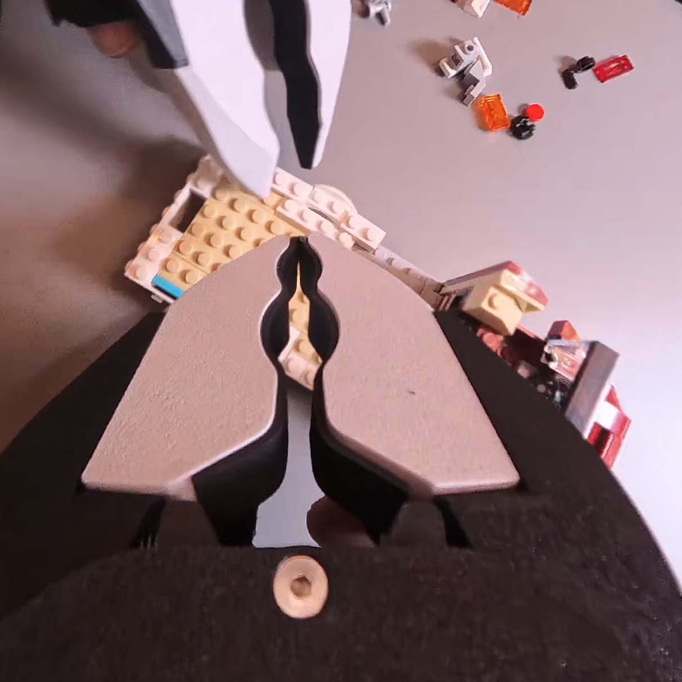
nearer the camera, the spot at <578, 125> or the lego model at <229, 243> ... lego model at <229, 243>
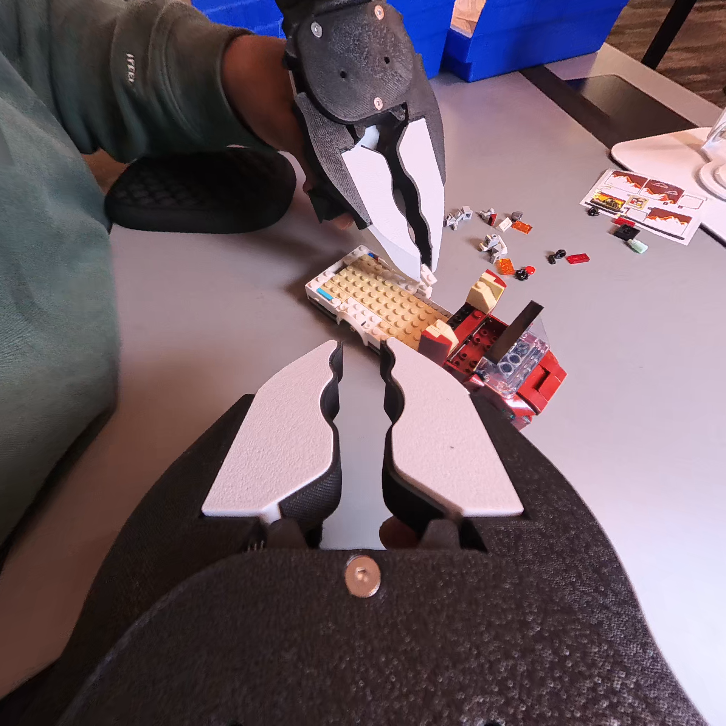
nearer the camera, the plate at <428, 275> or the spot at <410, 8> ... plate at <428, 275>
